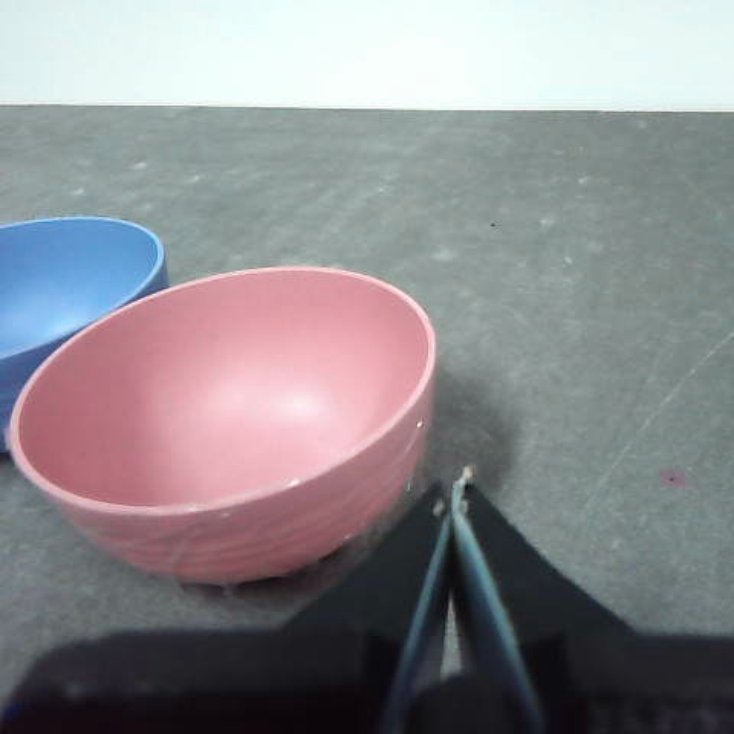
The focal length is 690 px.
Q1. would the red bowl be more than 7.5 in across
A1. no

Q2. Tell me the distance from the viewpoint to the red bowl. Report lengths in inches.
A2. 12.5

